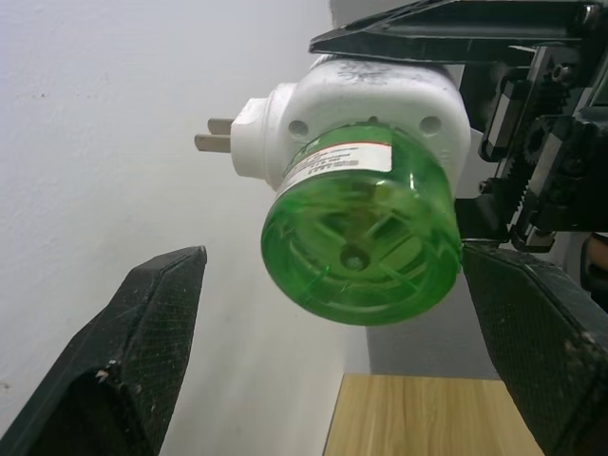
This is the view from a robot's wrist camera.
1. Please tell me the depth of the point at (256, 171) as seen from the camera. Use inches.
Roughly 4.5 inches from the viewpoint.
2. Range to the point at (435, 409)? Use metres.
It's roughly 0.466 metres from the lens.
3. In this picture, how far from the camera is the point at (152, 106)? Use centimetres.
21.9 centimetres, roughly.
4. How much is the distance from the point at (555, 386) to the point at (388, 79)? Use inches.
The distance is about 2.9 inches.
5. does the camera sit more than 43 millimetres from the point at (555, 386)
Yes
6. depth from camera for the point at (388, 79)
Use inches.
Depth: 3.6 inches.
